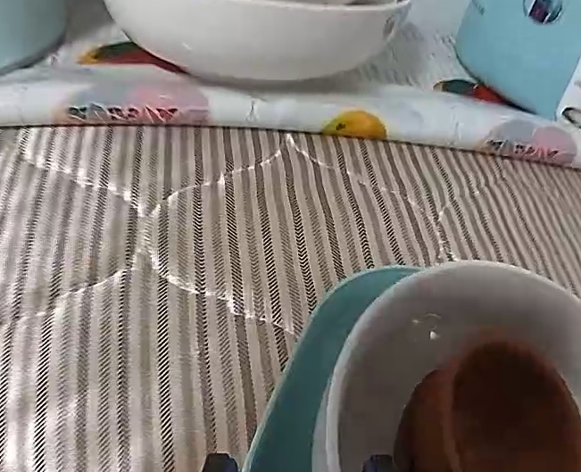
Is the fruit-print mat @ column 219, row 114 less than 60 cm away from where the picture was taken?
yes
please estimate depth for point column 4, row 8
Reply in plain English.
Point column 4, row 8 sits 27.3 cm from the camera.
Calculate the distance from the fruit-print mat @ column 219, row 114 to the small brown bowl @ column 505, row 435. Reply in plain English.
The estimated distance from the small brown bowl @ column 505, row 435 to the fruit-print mat @ column 219, row 114 is 21.2 cm.
Between point column 34, row 144 and the white bowl @ column 496, row 319, what's the distance? Reply in plain English.
From point column 34, row 144 to the white bowl @ column 496, row 319 it is 23.6 cm.
Point column 208, row 20 and the small brown bowl @ column 505, row 435: which of them is farther from the lens? Reply in plain English.
Comparing point column 208, row 20 with the small brown bowl @ column 505, row 435, the object at greater depth is point column 208, row 20.
What distance separates point column 4, row 8 from point column 150, row 160? Reply in plain English.
A string stretched from point column 4, row 8 to point column 150, row 160 would measure 13.8 cm.
the white bowl @ column 496, row 319 vs point column 291, row 340, which is further away
Reply in plain English.
Of the pair the white bowl @ column 496, row 319 and point column 291, row 340, the one farther out is point column 291, row 340.
